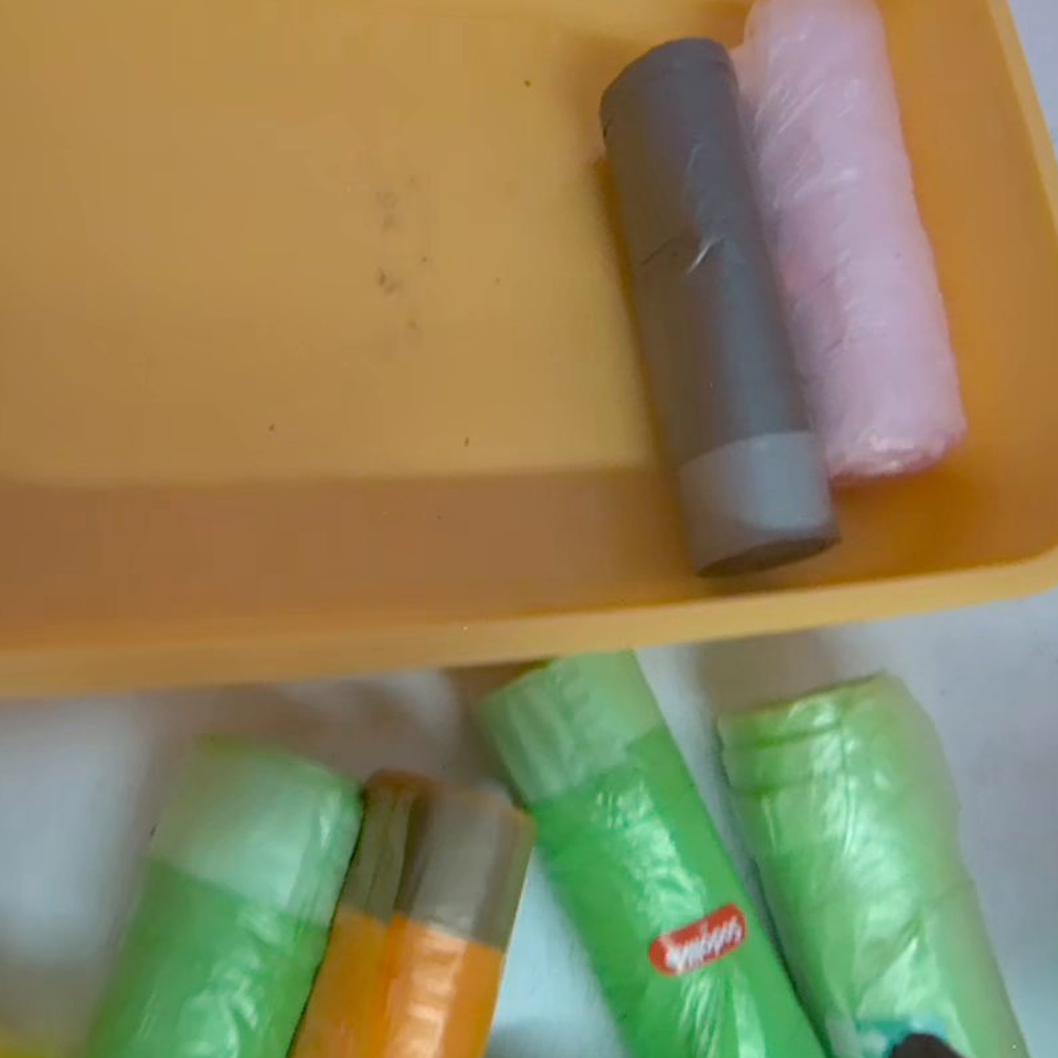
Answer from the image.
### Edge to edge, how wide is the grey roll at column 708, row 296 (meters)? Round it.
Approximately 0.04 m.

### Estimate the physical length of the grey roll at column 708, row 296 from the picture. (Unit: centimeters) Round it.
My estimate is 15 cm.

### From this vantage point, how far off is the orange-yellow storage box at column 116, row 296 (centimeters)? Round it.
Depth: 25 cm.

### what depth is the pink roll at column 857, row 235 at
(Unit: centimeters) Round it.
The depth is 27 cm.

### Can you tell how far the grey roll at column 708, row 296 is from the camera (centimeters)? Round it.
The camera is 26 cm from the grey roll at column 708, row 296.

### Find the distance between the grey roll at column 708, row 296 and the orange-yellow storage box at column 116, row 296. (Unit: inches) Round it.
roughly 7 in

